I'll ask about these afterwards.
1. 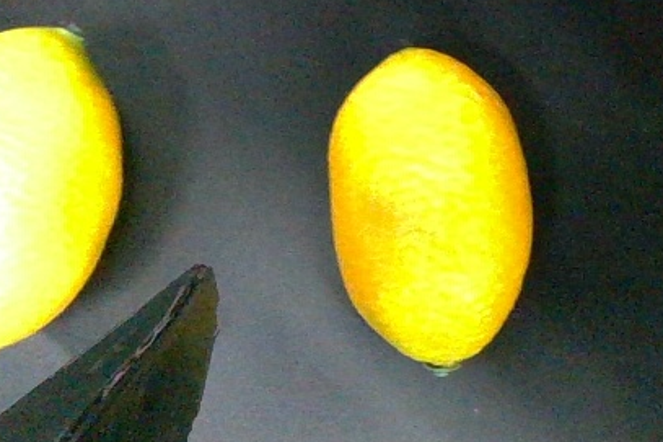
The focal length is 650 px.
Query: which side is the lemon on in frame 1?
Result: right
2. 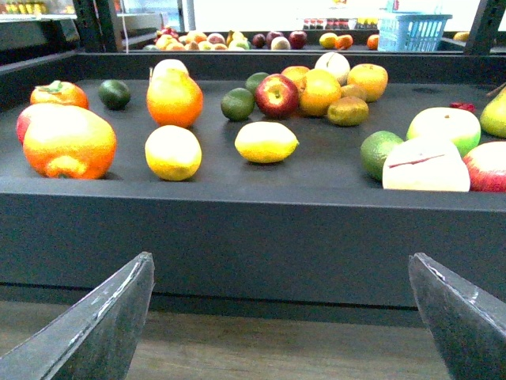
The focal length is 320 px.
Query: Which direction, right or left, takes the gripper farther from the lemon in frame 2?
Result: right
